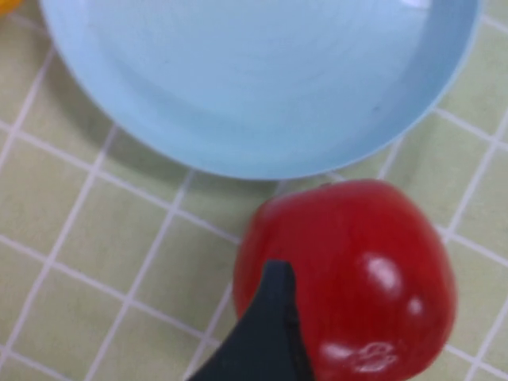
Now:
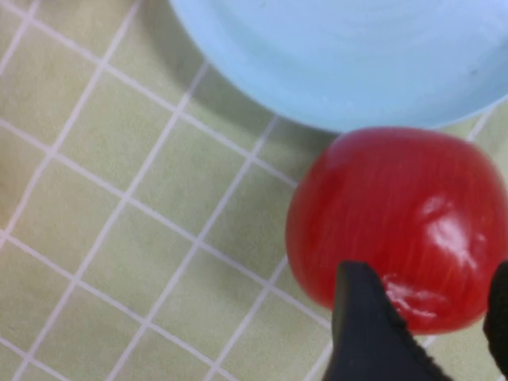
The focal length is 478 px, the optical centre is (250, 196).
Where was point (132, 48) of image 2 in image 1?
[42, 113]
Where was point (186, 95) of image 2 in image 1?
[101, 153]
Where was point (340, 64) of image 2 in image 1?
[249, 110]
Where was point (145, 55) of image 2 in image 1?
[56, 118]
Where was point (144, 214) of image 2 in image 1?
[70, 277]
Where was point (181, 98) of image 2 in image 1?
[96, 157]
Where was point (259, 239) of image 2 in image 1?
[190, 290]
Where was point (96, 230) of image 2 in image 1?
[22, 298]
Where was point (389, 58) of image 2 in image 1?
[296, 100]
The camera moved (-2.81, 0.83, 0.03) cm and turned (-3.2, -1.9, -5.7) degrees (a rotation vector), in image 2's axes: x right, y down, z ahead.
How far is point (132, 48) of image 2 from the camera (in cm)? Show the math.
Match in image 1: (42, 113)
Lens distortion: small
Without the rotation = (42, 113) rotated by (3.2, 1.9, 5.7) degrees = (69, 67)
Parallax in x = 69 - 132 = -63 px
Pixels from centre = 69 - 250 = -181 px
Depth = (focal length * move right - pixels from centre * move ahead) / parallax = (478 * (-2.81) - (-181) * 0.03) / (-63) = (-1343.18 - (-5.43)) / (-63) = -1337.75 / (-63) = 21.2 cm
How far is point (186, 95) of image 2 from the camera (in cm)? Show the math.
Match in image 1: (101, 153)
Lens distortion: small
Without the rotation = (101, 153) rotated by (3.2, 1.9, 5.7) degrees = (123, 113)
Parallax in x = 123 - 186 = -63 px
Pixels from centre = 123 - 250 = -127 px
Depth = (focal length * move right - pixels from centre * move ahead) / parallax = (478 * (-2.81) - (-127) * 0.03) / (-63) = (-1343.18 - (-3.81)) / (-63) = -1339.37 / (-63) = 21.3 cm
